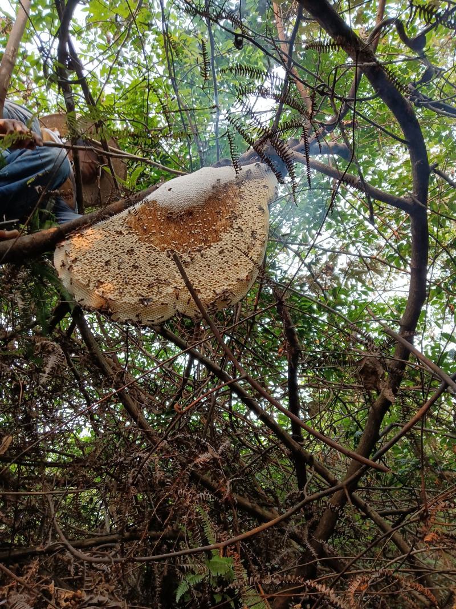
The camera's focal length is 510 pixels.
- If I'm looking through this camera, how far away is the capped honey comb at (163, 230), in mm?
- About 1263 mm.
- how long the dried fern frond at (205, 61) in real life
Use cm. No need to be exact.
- My estimate is 11 cm.
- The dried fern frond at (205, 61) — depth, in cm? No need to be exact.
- Depth: 130 cm.
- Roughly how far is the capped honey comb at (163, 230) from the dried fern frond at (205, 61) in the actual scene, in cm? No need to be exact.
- Somewhere around 45 cm.
